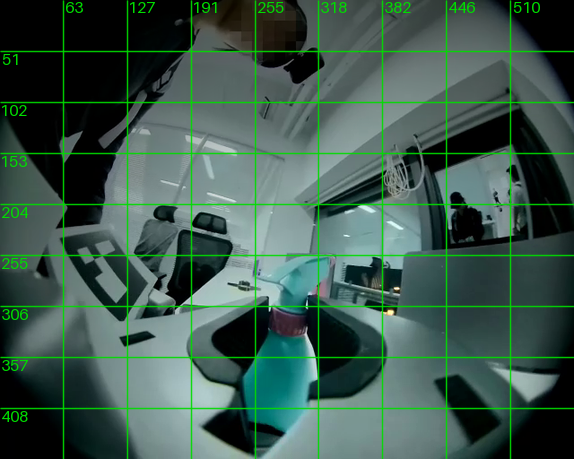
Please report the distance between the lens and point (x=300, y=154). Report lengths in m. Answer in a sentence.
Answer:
The distance between the camera and point (x=300, y=154) comes out to 1.92 meters.
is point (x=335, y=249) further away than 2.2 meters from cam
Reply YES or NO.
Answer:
NO.
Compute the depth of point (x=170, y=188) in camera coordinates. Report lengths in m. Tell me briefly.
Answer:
The scene depth at point (x=170, y=188) is 1.30 meters.
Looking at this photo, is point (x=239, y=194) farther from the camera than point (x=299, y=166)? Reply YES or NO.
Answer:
NO.
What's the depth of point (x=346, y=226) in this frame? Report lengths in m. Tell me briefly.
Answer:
The camera sees point (x=346, y=226) at a depth of 1.57 meters.
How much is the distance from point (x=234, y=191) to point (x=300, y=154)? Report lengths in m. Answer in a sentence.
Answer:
Point (x=300, y=154) lies at a distance from point (x=234, y=191) of about 1.13 meters.
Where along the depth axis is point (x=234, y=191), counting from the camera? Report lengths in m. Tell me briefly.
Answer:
The depth of point (x=234, y=191) is 1.60 meters.
